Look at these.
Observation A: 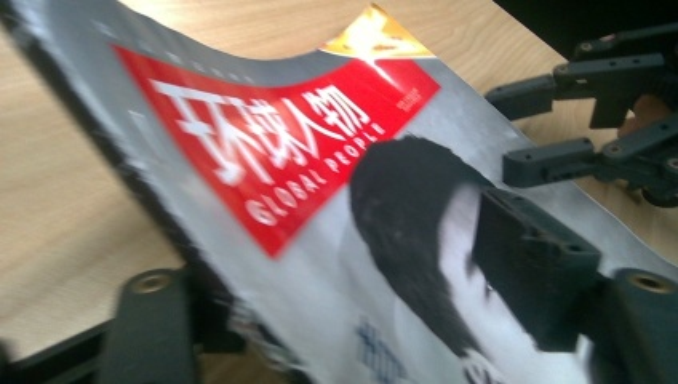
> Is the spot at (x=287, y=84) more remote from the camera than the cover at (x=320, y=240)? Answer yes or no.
Yes
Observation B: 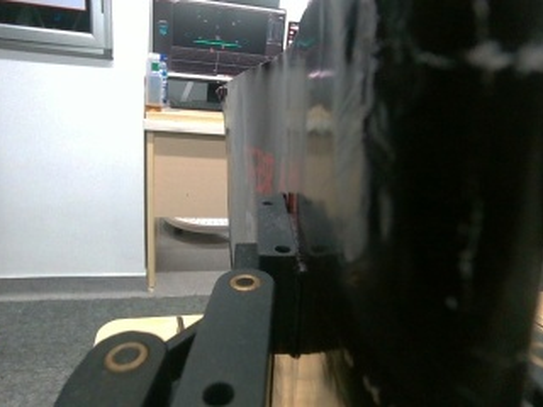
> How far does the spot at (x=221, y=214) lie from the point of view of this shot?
1548 mm
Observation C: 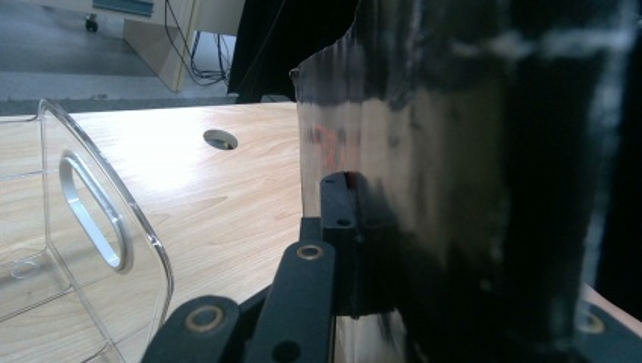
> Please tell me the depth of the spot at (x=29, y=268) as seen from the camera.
242 mm
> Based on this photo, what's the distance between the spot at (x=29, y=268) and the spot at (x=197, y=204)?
149 mm
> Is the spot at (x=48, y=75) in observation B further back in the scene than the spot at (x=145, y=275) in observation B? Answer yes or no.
No
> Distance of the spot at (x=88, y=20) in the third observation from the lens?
1688 mm
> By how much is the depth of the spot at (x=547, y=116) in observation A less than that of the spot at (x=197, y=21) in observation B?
1426 mm
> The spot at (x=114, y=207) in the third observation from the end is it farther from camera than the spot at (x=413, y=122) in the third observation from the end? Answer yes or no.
No
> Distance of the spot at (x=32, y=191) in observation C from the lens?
290 mm
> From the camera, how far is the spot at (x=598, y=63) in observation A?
192 mm
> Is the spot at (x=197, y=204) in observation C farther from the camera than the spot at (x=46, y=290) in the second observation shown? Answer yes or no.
No
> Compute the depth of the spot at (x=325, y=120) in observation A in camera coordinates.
158 mm
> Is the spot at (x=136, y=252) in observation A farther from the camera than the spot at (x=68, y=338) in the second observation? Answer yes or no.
No
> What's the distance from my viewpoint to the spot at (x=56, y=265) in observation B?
1439 mm
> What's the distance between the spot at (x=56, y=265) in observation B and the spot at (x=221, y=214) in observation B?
692 mm
